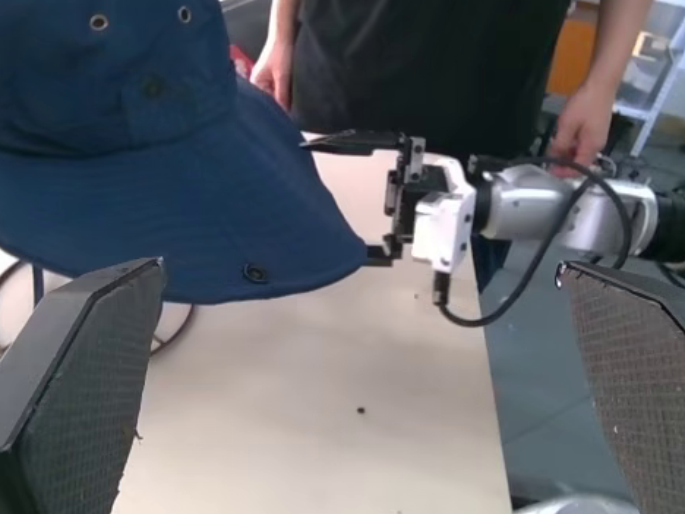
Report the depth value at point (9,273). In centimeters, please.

48.6 cm

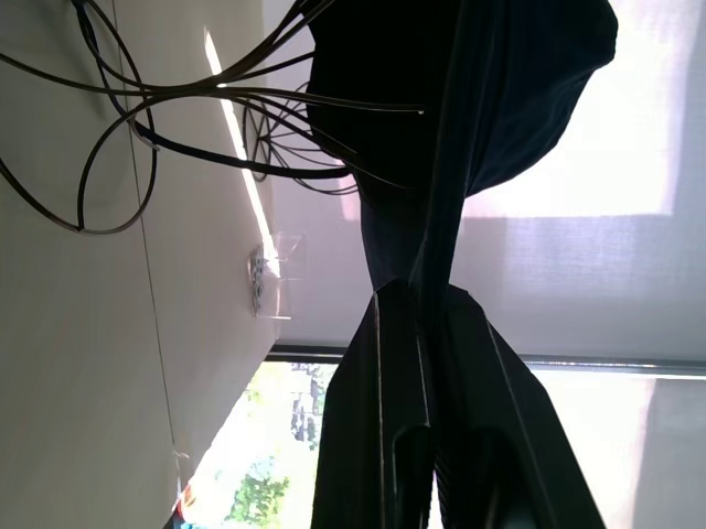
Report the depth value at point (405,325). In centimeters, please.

7.4 cm

